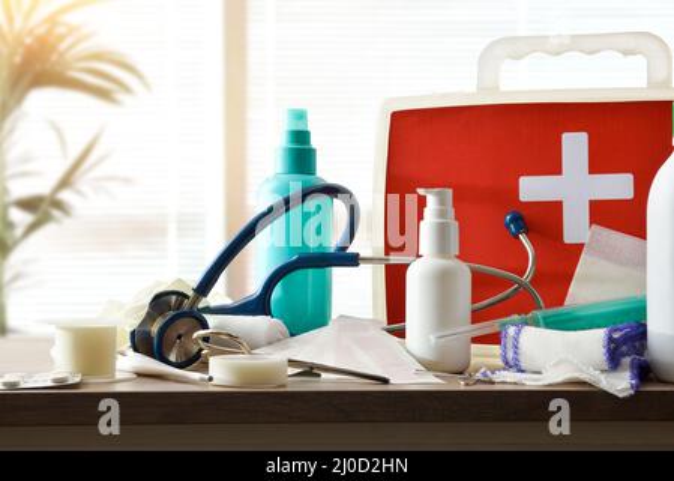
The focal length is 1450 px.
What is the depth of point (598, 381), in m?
0.979
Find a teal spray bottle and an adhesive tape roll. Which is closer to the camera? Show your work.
Teal spray bottle: pixel (297, 232), depth ≈ 123.2 cm
Adhesive tape roll: pixel (248, 370), depth ≈ 99.6 cm
Comparison: 99.6 < 123.2
Answer: adhesive tape roll
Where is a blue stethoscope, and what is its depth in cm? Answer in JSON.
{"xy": [191, 316], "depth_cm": 109.5}
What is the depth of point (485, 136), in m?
1.264
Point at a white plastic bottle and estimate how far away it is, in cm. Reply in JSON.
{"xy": [437, 289], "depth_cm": 106.9}
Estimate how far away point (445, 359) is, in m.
1.071
